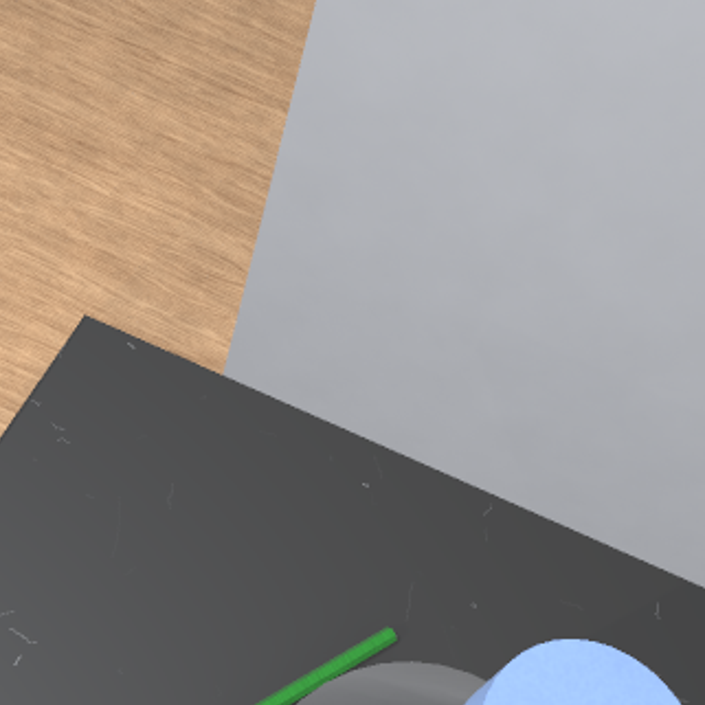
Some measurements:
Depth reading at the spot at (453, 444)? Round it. 94 cm
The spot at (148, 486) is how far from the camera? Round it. 36 cm
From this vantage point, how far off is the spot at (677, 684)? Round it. 37 cm
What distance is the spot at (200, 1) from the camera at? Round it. 199 cm
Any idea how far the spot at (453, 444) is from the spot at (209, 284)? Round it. 76 cm
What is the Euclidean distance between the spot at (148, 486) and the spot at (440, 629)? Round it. 12 cm
